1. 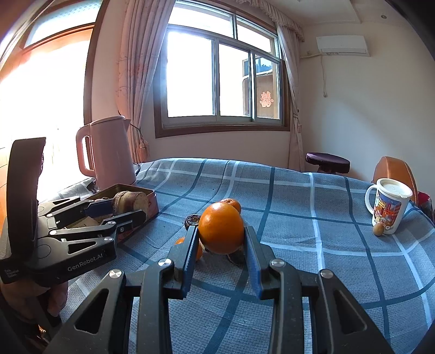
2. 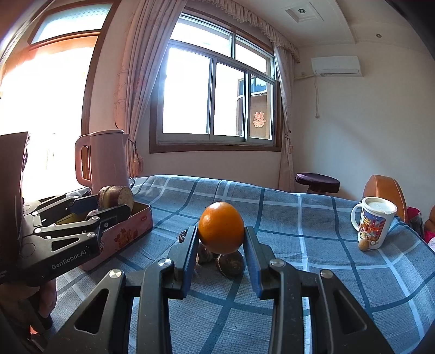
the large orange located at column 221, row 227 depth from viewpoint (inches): 4
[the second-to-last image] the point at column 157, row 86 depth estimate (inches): 41
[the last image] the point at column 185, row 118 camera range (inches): 56
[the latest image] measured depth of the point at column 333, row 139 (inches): 76
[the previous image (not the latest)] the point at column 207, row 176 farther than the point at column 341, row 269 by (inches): 12
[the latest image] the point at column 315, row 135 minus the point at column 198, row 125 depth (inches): 24
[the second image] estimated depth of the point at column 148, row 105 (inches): 43
